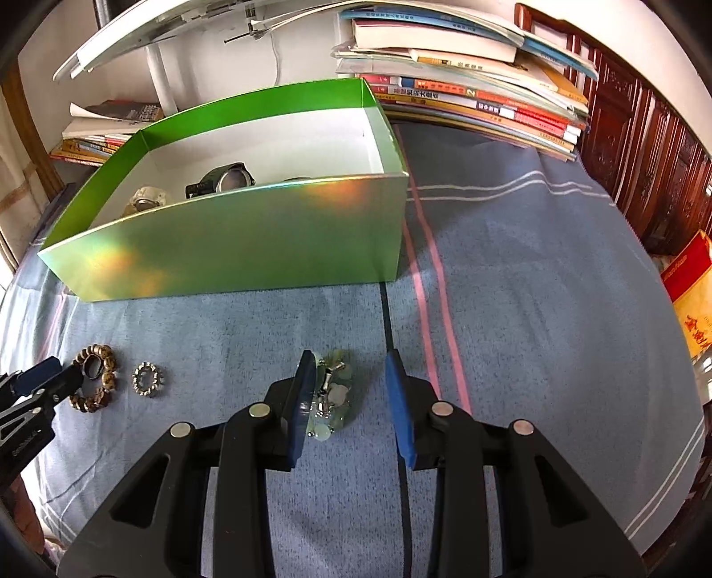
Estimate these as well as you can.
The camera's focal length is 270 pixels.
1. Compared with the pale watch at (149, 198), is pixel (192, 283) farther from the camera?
Nope.
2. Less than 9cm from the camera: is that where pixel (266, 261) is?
Nope.
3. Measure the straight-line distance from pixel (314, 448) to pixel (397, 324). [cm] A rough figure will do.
approx 8cm
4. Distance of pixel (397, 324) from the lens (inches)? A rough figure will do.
6in, roughly.
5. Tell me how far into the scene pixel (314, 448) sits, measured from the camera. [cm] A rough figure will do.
I'd say 11cm.
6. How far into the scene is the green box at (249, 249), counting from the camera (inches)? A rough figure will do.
It's 5in away.
